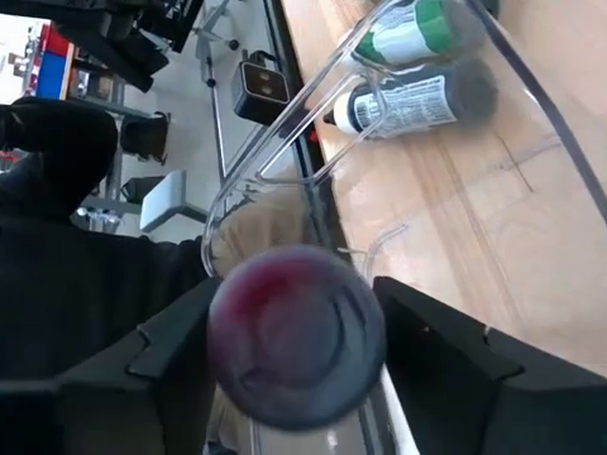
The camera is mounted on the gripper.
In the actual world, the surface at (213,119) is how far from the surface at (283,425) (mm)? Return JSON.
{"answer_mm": 3010}
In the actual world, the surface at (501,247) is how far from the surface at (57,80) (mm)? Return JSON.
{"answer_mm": 4296}
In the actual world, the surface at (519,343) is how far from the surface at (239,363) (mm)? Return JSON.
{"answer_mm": 48}
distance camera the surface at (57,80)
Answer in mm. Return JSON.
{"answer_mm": 3531}
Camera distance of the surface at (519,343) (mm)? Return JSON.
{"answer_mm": 72}
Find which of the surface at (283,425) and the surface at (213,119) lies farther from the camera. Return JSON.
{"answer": "surface at (213,119)"}
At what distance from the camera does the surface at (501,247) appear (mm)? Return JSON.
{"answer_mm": 195}
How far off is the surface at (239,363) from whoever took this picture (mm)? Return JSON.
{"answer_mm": 76}
